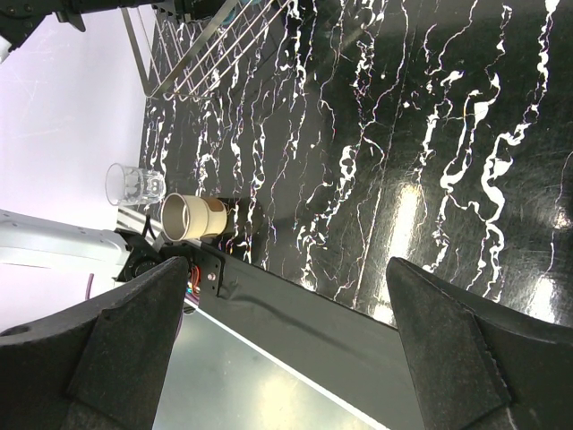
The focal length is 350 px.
> If this image were rotated 180 degrees, which side of the gripper would the beige cup be on, right or left?
right
> If the beige cup swapped spots with whatever lies at the centre of the frame, would the centre item head right or left?
left
